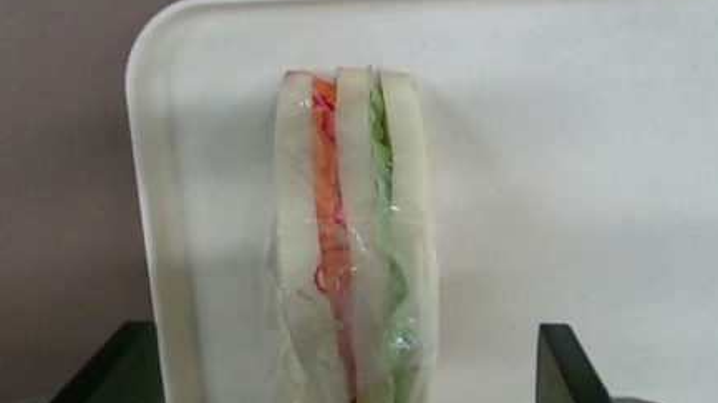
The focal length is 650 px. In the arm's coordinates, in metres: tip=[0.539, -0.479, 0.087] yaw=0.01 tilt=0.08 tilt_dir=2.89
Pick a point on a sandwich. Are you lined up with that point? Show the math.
Sandwich: pixel (357, 284)
Where the gripper would land: (369, 282)
Offset right in the image ≈ -0.004 m
Offset up in the image ≈ -0.001 m
Image right, in the arm's axes = (cos(yaw), sin(yaw)) = (cos(0.01), sin(0.01)) = (1.000, 0.010)
Image up, in the arm's axes = (-sin(yaw), cos(yaw)) = (-0.010, 1.000)
Move = offset right · image right + offset up · image up = -0.004 · (1.000, 0.010) + (-0.001) · (-0.010, 1.000) = (-0.004, -0.001) m
Target = tip + move = (0.539, -0.479) + (-0.004, -0.001) = (0.535, -0.480) m
Length of the move = √((-0.004)² + (-0.001)²) = 0.004 m
Lined up (within 0.02 m)? 0.004 < 0.02, so yes
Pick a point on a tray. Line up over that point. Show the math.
Tray: pixel (695, 186)
Where the gripper would land: (369, 282)
Offset right in the image ≈ 0.115 m
Offset up in the image ≈ 0.018 m
Image right, in the arm's axes = (cos(yaw), sin(yaw)) = (cos(0.01), sin(0.01)) = (1.000, 0.010)
Image up, in the arm's axes = (-sin(yaw), cos(yaw)) = (-0.010, 1.000)
Move = offset right · image right + offset up · image up = 0.115 · (1.000, 0.010) + 0.018 · (-0.010, 1.000) = (0.115, 0.019) m
Target = tip + move = (0.539, -0.479) + (0.115, 0.019) = (0.654, -0.460) m
Length of the move = √(0.115² + 0.019²) = 0.117 m
Already lined up (within 0.02 m)? 0.117 ≥ 0.02, so no
